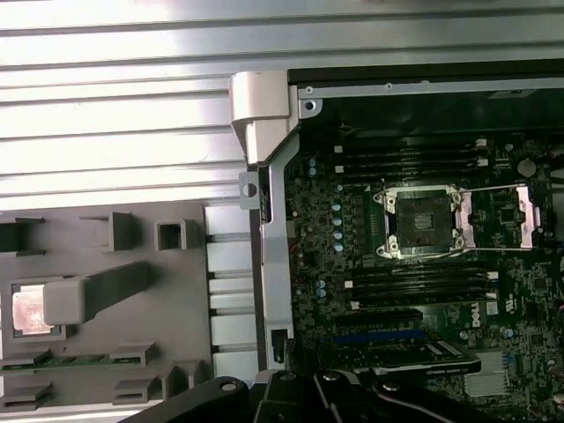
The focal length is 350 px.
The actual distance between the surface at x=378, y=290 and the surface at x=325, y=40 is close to 279 millimeters.
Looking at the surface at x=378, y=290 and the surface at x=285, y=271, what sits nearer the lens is the surface at x=285, y=271.
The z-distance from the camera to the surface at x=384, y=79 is 215 millimeters.
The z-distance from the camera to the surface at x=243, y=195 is 227 millimeters.
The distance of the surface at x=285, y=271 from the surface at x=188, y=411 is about 119 millimeters.
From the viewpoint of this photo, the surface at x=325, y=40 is 388 millimeters away.
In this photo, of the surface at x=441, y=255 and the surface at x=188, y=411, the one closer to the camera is the surface at x=188, y=411.
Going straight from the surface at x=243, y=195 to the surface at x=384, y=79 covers 114 millimeters.
